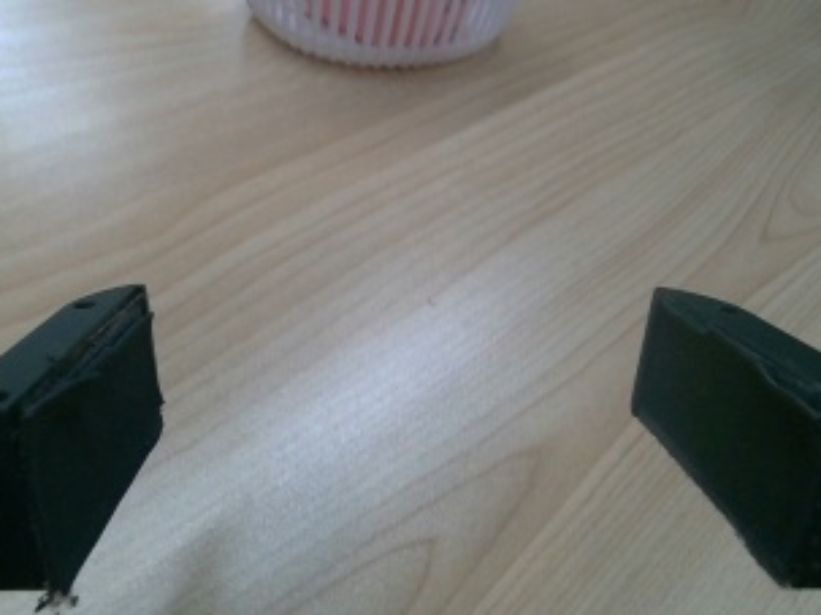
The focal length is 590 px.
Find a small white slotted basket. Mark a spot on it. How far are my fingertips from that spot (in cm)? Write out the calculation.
Where the fingertips would meet: pixel (413, 335), depth ≈ 11.2 cm
Small white slotted basket: pixel (361, 33), depth ≈ 23.3 cm
Ahead = object depth - fingertip depth = 23.3 - 11.2 = 12.1 cm
Right of the fingertips ≈ -0.9 cm
Down from the fingertips ≈ -11.8 cm
Total distance = √(ahead² + right² + down²) = √(12.1² + (-0.9)² + (-11.8)²) = 16.9 cm
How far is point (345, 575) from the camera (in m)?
0.133
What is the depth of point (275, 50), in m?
0.253
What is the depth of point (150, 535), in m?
0.132
